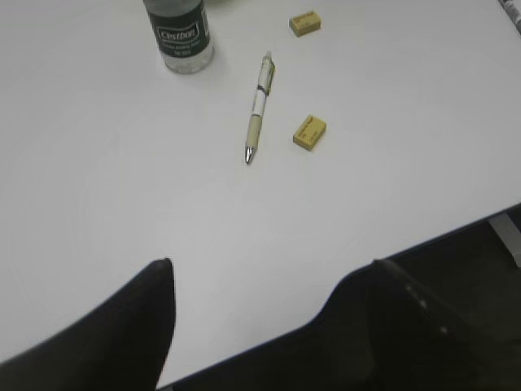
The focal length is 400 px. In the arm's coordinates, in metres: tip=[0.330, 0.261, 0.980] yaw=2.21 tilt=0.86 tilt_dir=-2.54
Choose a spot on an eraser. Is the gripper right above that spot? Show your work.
Eraser: at (308, 134)
Spot straight below the gripper: (252, 357)
Offset right in the picture ≈ 0.047 m
Offset up in the picture ≈ 0.192 m
Picture right, in the arm's axes = (cos(yaw), sin(yaw)) = (cos(2.21), sin(2.21)) = (-0.597, 0.803)
Picture up, in the arm's axes = (-sin(yaw), cos(yaw)) = (-0.803, -0.597)
Move = offset right * picture right + offset up * picture up = 0.047 * (-0.597, 0.803) + 0.192 * (-0.803, -0.597) = (-0.182, -0.077) m
New position = tip + move = (0.330, 0.261) + (-0.182, -0.077) = (0.148, 0.184) m
Distance to move = sqrt((-0.182)^2 + (-0.077)^2) = 0.198 m
Lined up (within 0.02 m)? 0.198 >= 0.02, so no
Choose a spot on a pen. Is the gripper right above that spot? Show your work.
Pen: at (269, 67)
Spot straight below the gripper: (252, 357)
Offset right in the picture ≈ 0.010 m
Offset up in the picture ≈ 0.287 m
Picture right, in the arm's axes = (cos(yaw), sin(yaw)) = (cos(2.21), sin(2.21)) = (-0.597, 0.803)
Picture up, in the arm's axes = (-sin(yaw), cos(yaw)) = (-0.803, -0.597)
Move = offset right * picture right + offset up * picture up = 0.010 * (-0.597, 0.803) + 0.287 * (-0.803, -0.597) = (-0.236, -0.163) m
New position = tip + move = (0.330, 0.261) + (-0.236, -0.163) = (0.094, 0.098) m
Distance to move = sqrt((-0.236)^2 + (-0.163)^2) = 0.287 m
Lined up (within 0.02 m)? 0.287 >= 0.02, so no
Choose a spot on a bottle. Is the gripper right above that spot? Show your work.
Bottle: at (180, 22)
Spot straight below the gripper: (252, 357)
Offset right in the picture ≈ -0.078 m
Offset up in the picture ≈ 0.287 m
Picture right, in the arm's axes = (cos(yaw), sin(yaw)) = (cos(2.21), sin(2.21)) = (-0.597, 0.803)
Picture up, in the arm's axes = (-sin(yaw), cos(yaw)) = (-0.803, -0.597)
Move = offset right * picture right + offset up * picture up = -0.078 * (-0.597, 0.803) + 0.287 * (-0.803, -0.597) = (-0.184, -0.234) m
New position = tip + move = (0.330, 0.261) + (-0.184, -0.234) = (0.146, 0.027) m
Distance to move = sqrt((-0.184)^2 + (-0.234)^2) = 0.298 m
Lined up (within 0.02 m)? 0.298 >= 0.02, so no
